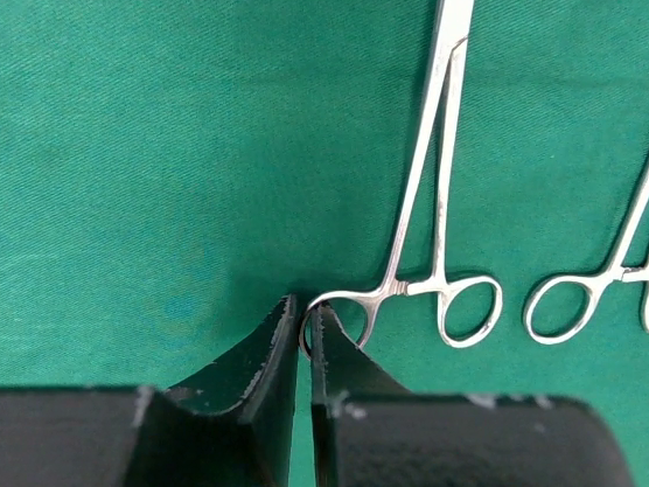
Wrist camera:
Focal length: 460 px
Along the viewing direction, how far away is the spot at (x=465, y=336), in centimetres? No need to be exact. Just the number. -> 16
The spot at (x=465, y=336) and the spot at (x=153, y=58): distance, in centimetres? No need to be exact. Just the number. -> 13
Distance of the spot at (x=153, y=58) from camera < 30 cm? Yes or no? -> yes
